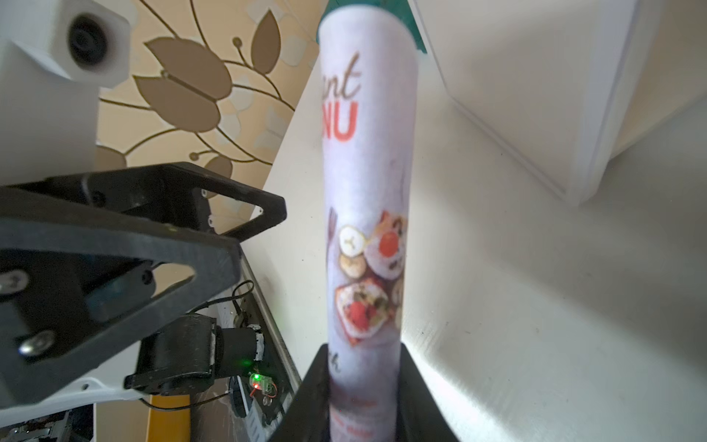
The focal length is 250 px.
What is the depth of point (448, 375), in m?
0.207
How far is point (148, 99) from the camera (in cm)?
45.6
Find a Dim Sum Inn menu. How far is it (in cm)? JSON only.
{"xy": [366, 49], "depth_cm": 6.2}
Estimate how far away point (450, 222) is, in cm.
23.7
